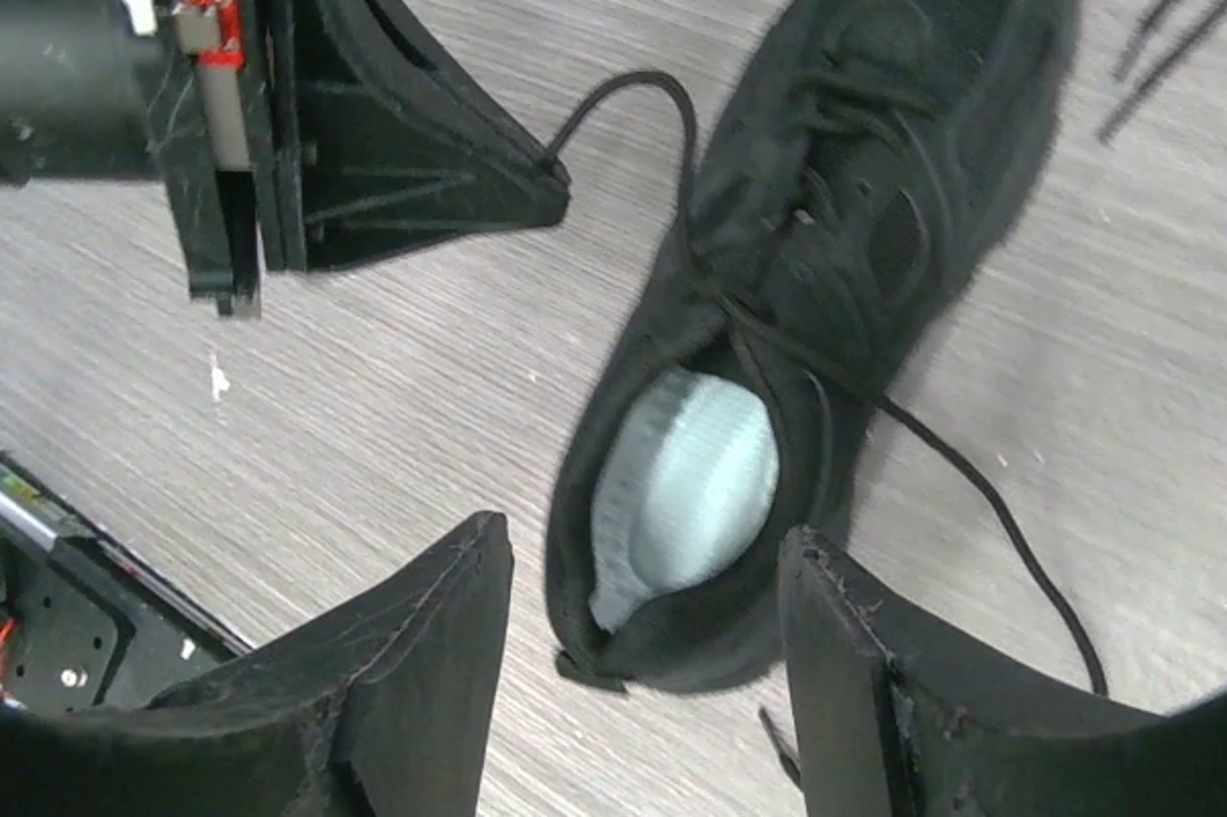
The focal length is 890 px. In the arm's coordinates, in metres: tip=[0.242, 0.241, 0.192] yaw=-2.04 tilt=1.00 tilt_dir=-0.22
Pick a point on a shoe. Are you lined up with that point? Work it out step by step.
Shoe: at (854, 195)
Where the gripper would land, going straight down: (826, 516)
Gap right in the picture ≈ 0.023 m
Gap up in the picture ≈ 0.087 m
Picture right, in the arm's axes = (cos(yaw), sin(yaw)) = (cos(-2.04), sin(-2.04)) = (-0.452, -0.892)
Picture up, in the arm's axes = (-sin(yaw), cos(yaw)) = (0.892, -0.452)
Move = gap right × picture right + gap up × picture up = 0.023 × (-0.452, -0.892) + 0.087 × (0.892, -0.452) = (0.067, -0.060) m
Goal = tip + move = (0.242, 0.241) + (0.067, -0.060) = (0.309, 0.181) m
Length of the move = √(0.067² + (-0.060)²) = 0.090 m
Lined up (within 0.02 m)? 0.090 ≥ 0.02, so no
